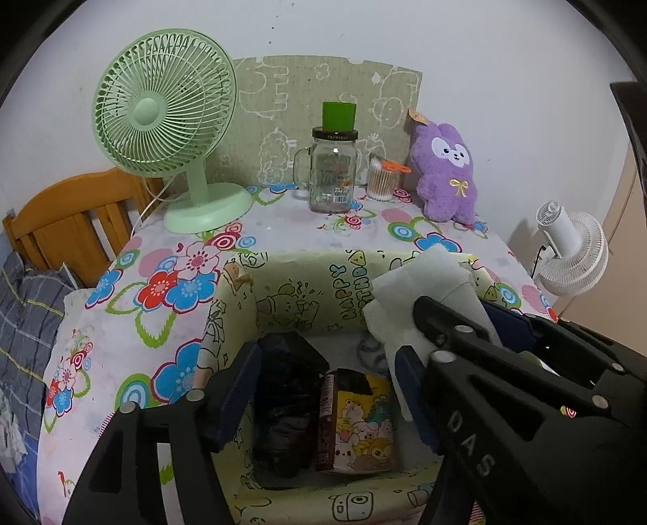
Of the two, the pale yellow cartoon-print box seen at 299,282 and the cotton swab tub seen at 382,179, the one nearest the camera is the pale yellow cartoon-print box.
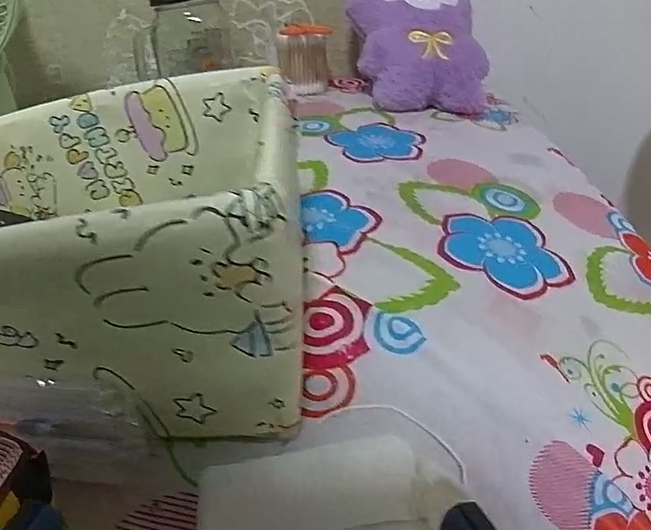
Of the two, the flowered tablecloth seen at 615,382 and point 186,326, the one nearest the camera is point 186,326.
